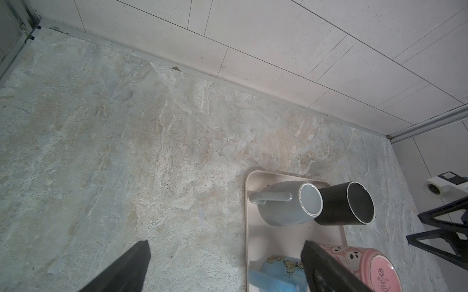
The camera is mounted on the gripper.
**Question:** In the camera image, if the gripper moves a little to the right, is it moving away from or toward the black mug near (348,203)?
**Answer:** toward

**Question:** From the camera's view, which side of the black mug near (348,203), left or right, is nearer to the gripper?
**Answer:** left

